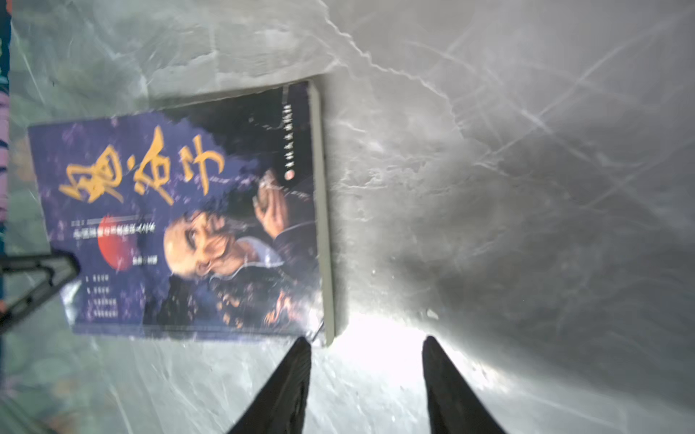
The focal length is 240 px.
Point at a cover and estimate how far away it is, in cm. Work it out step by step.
Position in the image: (177, 193)
Edge pixels: (169, 109), (207, 338)
Apparent size = √((207 - 169)² + (338 - 109)²) = 232 px
Actual size ≈ 14.6 cm
Depth = focal length × actual size / apparent size = 240 × 14.6 / 232 = 15.1 cm
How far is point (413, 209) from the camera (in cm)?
13.3
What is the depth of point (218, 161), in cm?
15.7
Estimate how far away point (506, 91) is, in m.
0.116
